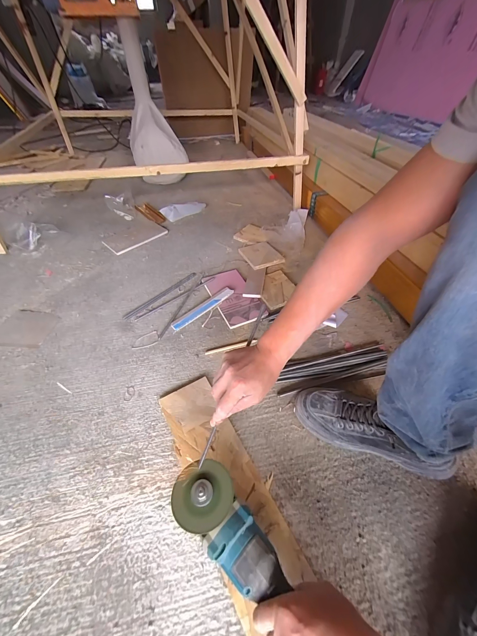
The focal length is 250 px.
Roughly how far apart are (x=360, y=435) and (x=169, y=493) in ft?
1.104

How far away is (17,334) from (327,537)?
831 mm

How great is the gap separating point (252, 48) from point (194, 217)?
1088 mm

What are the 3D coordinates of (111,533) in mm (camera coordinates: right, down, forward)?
(-196, 334, 388)

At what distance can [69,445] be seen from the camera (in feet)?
1.562

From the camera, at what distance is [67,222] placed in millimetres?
1092

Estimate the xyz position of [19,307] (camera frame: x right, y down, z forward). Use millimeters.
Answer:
(-643, -31, 737)

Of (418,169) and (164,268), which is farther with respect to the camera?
(164,268)

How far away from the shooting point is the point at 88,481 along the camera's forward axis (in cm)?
43.4

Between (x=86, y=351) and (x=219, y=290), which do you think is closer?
(x=86, y=351)

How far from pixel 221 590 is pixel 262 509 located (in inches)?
4.23

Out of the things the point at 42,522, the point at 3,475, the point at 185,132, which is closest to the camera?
the point at 42,522

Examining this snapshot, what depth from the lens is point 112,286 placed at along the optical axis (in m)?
0.795

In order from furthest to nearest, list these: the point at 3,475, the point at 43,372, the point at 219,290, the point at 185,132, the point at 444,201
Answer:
the point at 185,132 > the point at 219,290 > the point at 43,372 > the point at 3,475 > the point at 444,201

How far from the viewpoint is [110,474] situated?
441 millimetres

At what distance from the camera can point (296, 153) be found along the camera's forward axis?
0.970 m

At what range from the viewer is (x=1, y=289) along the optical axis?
0.811 metres

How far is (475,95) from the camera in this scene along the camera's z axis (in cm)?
20.3

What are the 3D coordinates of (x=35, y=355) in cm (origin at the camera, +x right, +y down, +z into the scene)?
(-50.6, 9.3, 62.3)

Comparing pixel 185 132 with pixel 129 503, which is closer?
pixel 129 503

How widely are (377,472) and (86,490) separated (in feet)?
1.642

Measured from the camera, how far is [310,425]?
0.472 meters

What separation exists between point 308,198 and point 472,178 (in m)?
0.980
